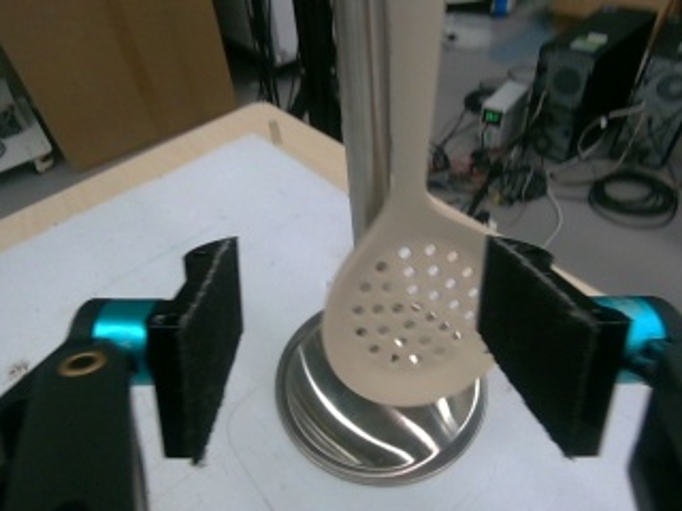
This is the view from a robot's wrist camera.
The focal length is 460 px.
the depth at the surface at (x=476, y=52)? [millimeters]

2220 mm

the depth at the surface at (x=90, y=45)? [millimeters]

1558 mm

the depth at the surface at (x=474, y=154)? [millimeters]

1593 mm

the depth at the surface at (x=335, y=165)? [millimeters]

534 mm

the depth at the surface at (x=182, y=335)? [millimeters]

68 mm

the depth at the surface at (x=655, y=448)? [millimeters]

65 mm

